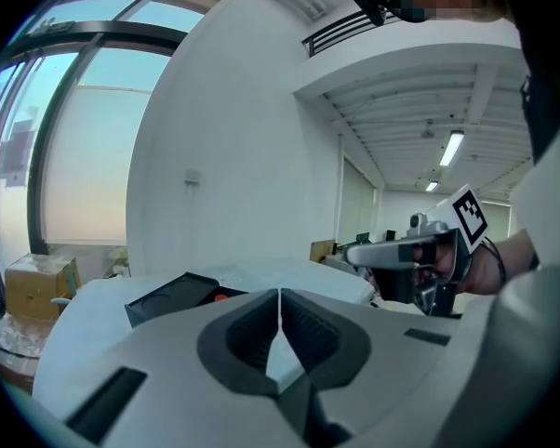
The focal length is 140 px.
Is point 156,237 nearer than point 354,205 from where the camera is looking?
Yes

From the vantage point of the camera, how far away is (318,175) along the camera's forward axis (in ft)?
5.27

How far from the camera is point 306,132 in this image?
1.38 metres

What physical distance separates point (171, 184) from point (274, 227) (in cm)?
84.7

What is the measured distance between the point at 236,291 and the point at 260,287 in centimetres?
15.4

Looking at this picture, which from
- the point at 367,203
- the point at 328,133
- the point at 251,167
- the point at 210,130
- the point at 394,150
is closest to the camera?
the point at 210,130

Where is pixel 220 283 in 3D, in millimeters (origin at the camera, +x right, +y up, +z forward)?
(-246, -248, 538)

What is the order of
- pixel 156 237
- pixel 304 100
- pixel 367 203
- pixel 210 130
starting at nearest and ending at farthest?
1. pixel 156 237
2. pixel 210 130
3. pixel 304 100
4. pixel 367 203

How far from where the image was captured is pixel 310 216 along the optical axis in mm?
1577

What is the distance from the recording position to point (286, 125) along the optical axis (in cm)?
117.9

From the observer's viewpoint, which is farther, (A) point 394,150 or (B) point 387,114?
(A) point 394,150

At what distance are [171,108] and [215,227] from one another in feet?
2.68

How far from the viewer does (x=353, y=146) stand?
2.22 m

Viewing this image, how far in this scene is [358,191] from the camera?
3.03 m

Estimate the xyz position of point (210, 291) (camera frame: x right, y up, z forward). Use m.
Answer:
(-0.203, -0.199, 0.366)

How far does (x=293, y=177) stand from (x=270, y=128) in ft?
1.65

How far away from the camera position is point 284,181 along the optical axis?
1250 millimetres

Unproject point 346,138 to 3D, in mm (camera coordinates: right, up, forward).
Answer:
(1118, 1429, 2011)

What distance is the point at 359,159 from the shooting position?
2.57m

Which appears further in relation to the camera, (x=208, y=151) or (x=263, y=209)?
(x=263, y=209)

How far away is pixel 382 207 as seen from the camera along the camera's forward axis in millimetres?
4268

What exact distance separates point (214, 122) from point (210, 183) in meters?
0.43

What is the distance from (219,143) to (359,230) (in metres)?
3.60
